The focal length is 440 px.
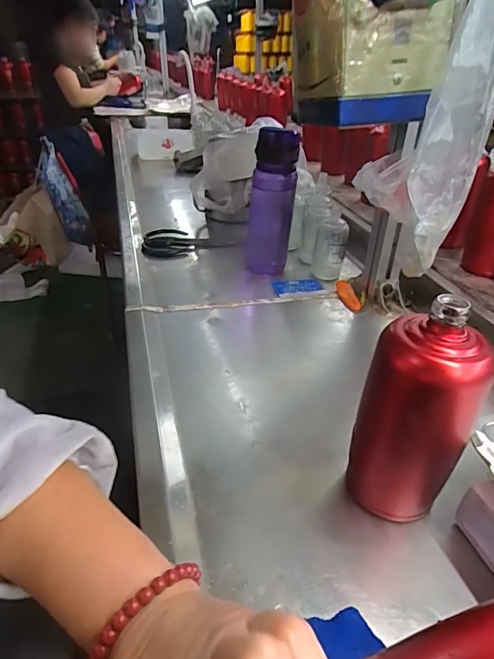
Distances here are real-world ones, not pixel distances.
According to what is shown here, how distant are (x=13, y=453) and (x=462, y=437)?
0.303 m

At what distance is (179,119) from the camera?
2060mm

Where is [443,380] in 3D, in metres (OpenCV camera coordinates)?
(0.135, 0.035, 0.300)

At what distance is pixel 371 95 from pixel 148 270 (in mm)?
443

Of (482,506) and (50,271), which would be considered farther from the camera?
(50,271)

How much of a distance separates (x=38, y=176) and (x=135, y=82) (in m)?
1.265

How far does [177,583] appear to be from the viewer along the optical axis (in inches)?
9.08

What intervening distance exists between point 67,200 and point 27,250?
21.2cm

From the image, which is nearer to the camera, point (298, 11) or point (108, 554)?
point (108, 554)

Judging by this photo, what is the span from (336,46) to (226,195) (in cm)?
42.4

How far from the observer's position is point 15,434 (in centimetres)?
26.7

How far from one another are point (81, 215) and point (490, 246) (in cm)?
121.4

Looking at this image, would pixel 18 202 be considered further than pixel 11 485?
Yes

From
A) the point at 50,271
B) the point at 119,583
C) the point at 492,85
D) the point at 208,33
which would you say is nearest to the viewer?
the point at 119,583

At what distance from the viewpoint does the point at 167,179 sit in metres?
1.338

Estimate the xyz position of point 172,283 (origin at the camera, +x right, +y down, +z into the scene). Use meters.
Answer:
(-0.128, -0.079, 0.749)

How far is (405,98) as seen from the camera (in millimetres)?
500

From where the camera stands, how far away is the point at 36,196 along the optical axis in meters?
1.330

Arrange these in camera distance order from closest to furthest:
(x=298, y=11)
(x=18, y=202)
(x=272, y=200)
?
(x=298, y=11) → (x=272, y=200) → (x=18, y=202)

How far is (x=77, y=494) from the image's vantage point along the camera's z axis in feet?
0.854

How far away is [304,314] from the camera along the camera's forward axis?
70.8 cm

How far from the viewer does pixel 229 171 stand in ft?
2.891

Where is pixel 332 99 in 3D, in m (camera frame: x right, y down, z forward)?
(0.096, -0.259, 0.491)
